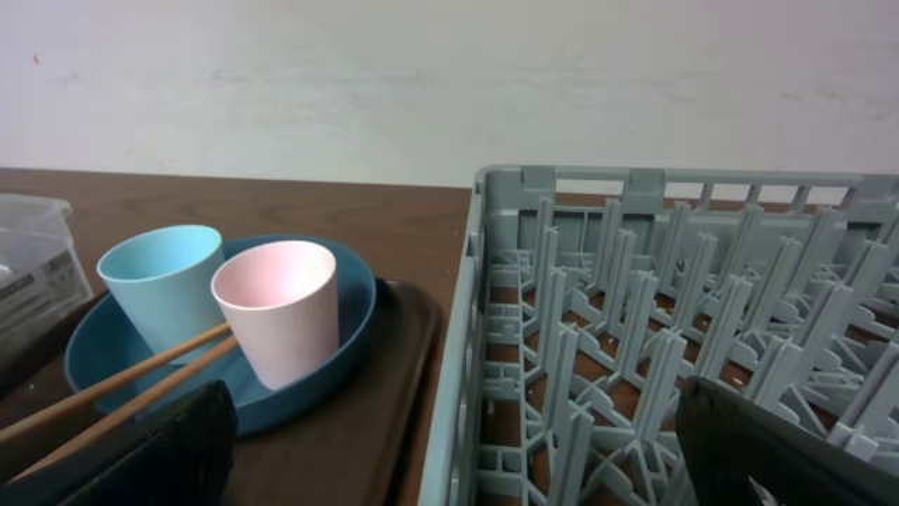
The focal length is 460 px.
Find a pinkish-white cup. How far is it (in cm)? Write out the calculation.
Location: (276, 281)
Opposite edges: (258, 246), (319, 364)
Apparent span = √((319 - 258)² + (364 - 246)²) = 133 px
Physical span ≈ 9.0 cm
Depth = focal length × physical span / apparent span = 460 × 9.0 / 133 = 31.1 cm
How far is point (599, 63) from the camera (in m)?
0.50
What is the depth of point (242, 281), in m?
0.30
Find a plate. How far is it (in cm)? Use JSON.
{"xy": [107, 346], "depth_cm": 30.9}
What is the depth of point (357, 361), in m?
0.31
